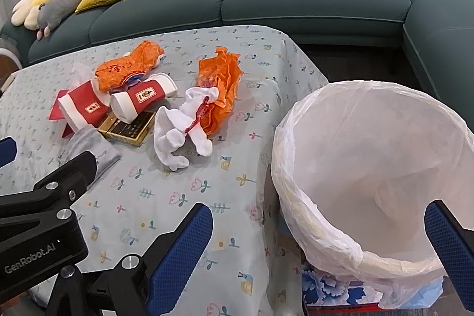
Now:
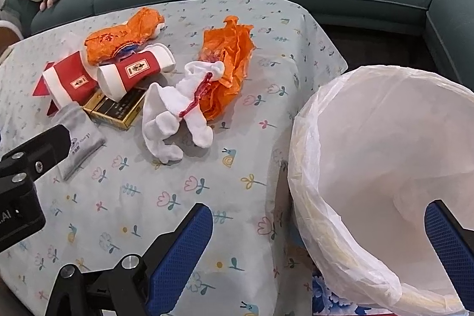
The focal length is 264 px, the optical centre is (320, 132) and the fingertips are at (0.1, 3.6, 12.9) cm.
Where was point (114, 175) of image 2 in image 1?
[131, 183]
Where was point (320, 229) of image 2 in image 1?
[296, 209]
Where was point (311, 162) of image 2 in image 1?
[287, 159]
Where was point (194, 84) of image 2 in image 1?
[195, 106]
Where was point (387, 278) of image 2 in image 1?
[350, 245]
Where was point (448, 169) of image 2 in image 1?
[417, 166]
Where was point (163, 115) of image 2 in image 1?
[172, 131]
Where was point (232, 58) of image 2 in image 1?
[224, 83]
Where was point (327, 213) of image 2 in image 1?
[300, 196]
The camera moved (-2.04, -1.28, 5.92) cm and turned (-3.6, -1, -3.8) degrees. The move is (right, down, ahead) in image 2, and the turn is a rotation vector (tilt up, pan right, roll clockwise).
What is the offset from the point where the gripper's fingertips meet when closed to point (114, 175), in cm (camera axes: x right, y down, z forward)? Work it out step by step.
Match in image 1: (131, 183)
Lens distortion: too large to triangulate
Depth by eye ~ 20.2 cm
Right of the camera ~ -20.5 cm
Down from the camera ~ 4.3 cm
From the fingertips = (right, down, depth) - fingertips = (-20.5, 4.3, 20.2) - (0.1, 3.6, 12.9) = (-20.6, 0.7, 7.3) cm
Between the fingers? no
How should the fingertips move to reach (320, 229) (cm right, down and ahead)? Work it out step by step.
Match in image 1: (296, 209)
Lens distortion: small
With the camera's turn undone = (296, 209) rotated by (3.6, 1, 3.8) degrees = (297, 190)
Shift in y = 190 - 229 = -39 px
Pixels from centre = 190 - 132 = 58 px
Depth = (focal length * move down - pixels from centre * move ahead) / shift = (264 * (-1.28) - 58 * 5.92) / (-39) = (-337.92 - 343.36) / (-39) = -681.28 / (-39) = 17.5 cm
Right of the camera ~ 0.0 cm
Down from the camera ~ 6.8 cm
From the fingertips = (right, down, depth) - fingertips = (0.0, 6.8, 17.5) - (0.1, 3.6, 12.9) = (-0.1, 3.2, 4.6) cm
Between the fingers? no
